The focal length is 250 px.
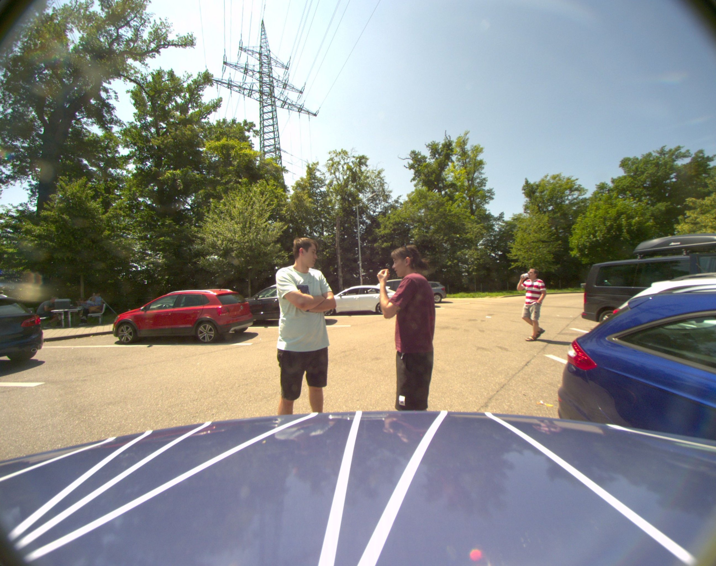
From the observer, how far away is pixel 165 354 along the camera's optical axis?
6454mm

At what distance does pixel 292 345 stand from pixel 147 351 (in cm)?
713

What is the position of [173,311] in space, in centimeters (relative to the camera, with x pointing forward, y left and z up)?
(694, 513, -69)

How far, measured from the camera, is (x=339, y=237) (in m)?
27.8

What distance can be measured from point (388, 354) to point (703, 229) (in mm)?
23447

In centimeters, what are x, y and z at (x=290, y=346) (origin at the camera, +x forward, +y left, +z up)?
(205, 56, -50)

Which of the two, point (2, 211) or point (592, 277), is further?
point (2, 211)

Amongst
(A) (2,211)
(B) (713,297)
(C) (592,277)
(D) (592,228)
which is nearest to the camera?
(B) (713,297)

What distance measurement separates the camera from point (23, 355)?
5.23 meters

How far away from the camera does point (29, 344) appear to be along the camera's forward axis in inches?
213

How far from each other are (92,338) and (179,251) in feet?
46.8

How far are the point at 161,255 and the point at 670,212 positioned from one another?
7882 cm

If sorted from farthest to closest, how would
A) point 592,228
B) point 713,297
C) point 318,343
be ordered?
point 592,228, point 713,297, point 318,343

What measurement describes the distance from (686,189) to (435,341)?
71.2 m

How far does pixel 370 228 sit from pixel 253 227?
14.5 meters

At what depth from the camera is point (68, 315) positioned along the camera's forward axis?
9891 mm

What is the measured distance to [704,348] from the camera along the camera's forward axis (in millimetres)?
1234

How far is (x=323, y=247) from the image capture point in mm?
24535

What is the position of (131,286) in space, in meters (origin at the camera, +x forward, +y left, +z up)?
(18.97, 17.19, -0.07)

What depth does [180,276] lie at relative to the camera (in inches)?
793

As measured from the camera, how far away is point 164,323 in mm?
6958

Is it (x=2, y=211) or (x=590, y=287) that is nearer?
(x=590, y=287)
